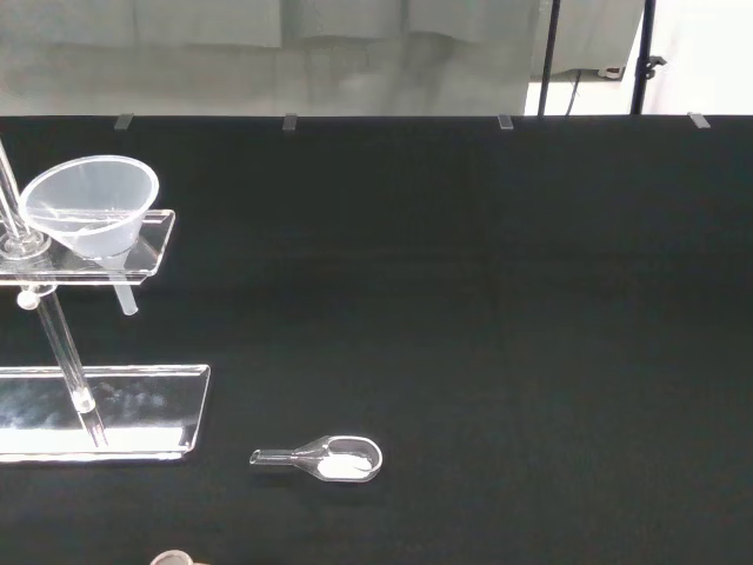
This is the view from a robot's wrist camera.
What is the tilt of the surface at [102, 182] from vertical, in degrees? 17 degrees.
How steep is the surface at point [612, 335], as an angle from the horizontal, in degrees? 0 degrees.
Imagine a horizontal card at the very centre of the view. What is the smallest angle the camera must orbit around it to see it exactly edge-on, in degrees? 40 degrees.
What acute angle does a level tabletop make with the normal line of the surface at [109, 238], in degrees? 20 degrees.
